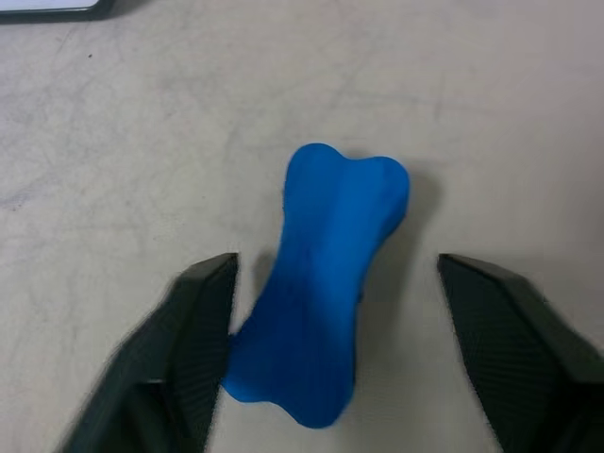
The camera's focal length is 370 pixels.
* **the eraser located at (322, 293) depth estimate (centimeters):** 9.6
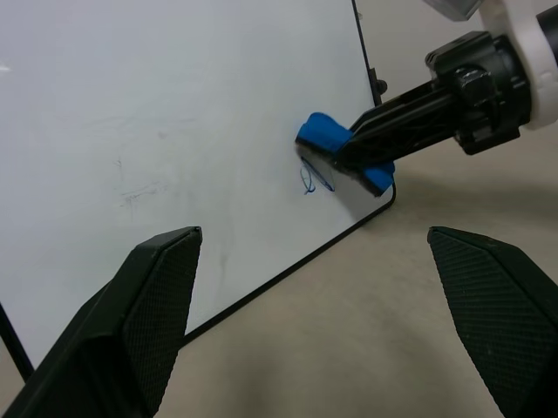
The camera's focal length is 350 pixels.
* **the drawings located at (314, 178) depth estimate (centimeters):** 23.8
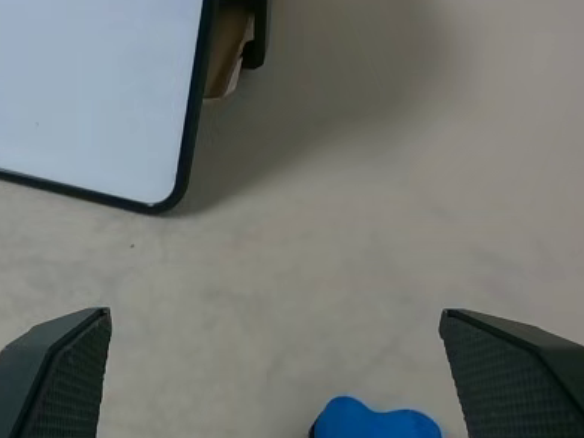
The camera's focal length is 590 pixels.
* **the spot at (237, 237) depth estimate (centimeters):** 21.7
